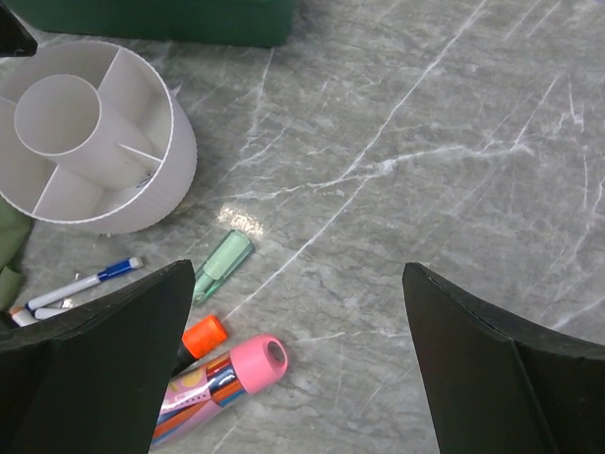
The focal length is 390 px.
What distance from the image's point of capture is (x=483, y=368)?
0.079 meters

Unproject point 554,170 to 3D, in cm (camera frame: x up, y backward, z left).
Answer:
(5.7, -38.4, -25.5)

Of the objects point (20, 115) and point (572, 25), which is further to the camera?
point (572, 25)

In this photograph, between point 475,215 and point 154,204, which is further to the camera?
point 475,215

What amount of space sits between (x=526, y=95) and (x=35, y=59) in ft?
1.496

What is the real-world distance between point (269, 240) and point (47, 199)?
0.606 ft

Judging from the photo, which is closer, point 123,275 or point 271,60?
point 123,275

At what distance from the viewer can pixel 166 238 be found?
379mm

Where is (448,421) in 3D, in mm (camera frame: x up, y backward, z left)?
(-51, -100, -38)

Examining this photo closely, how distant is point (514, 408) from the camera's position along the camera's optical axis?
67 mm

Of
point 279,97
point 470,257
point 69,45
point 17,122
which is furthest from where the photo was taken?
point 279,97

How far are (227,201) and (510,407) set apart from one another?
34.0 centimetres

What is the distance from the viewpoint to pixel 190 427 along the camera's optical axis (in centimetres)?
32.2

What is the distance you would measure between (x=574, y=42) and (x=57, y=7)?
52.9 cm

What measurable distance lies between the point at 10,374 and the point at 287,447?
0.337 m

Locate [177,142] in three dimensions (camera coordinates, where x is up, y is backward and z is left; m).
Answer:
(0.067, -0.305, 0.098)

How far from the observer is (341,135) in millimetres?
394

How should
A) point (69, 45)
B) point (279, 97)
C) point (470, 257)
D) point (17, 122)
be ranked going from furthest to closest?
point (279, 97) → point (470, 257) → point (69, 45) → point (17, 122)

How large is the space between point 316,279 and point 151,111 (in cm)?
22.3

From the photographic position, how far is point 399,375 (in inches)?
13.99

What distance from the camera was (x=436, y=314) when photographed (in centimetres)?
10.9

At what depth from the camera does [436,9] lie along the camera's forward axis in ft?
1.360

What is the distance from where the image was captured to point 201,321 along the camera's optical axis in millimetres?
354
